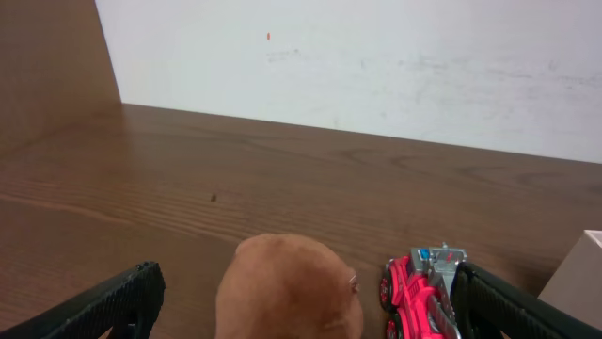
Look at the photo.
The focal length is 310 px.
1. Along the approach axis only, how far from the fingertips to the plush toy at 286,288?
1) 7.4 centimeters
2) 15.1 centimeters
1
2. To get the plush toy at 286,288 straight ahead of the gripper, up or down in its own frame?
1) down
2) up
1
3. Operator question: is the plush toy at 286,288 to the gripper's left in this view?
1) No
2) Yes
2
